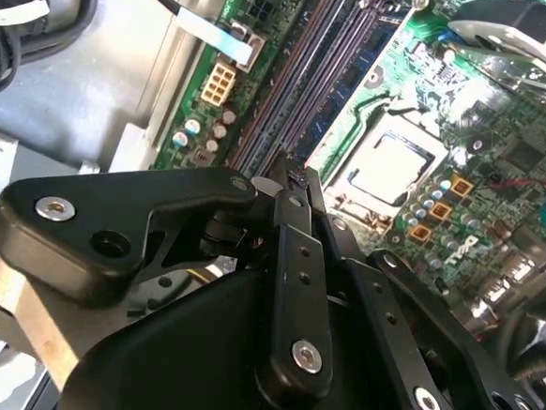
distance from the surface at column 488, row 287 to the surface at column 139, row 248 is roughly 10.4 inches
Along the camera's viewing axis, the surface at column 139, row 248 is 2.8 inches out.
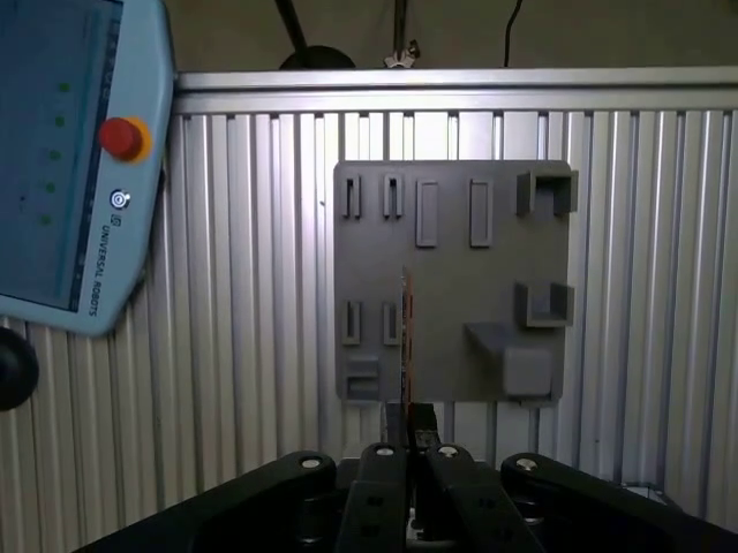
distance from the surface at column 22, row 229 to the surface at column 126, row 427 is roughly 7.9 inches
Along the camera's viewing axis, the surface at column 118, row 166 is 14.7 inches out.
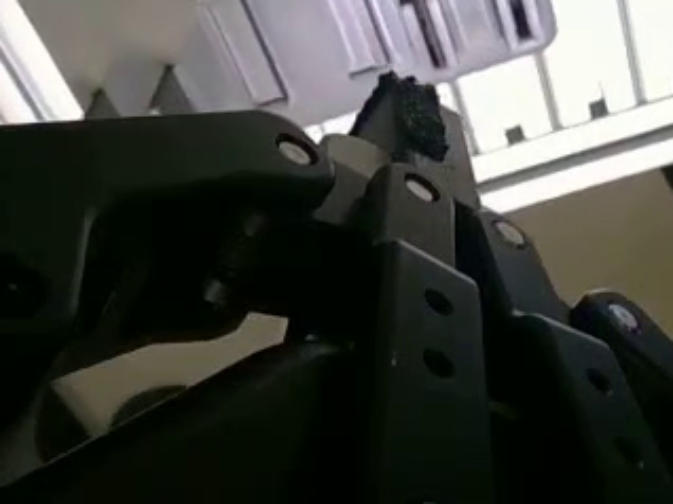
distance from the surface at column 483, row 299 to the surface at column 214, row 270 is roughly 1.4 inches
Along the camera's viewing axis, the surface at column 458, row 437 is 3.0 inches out.
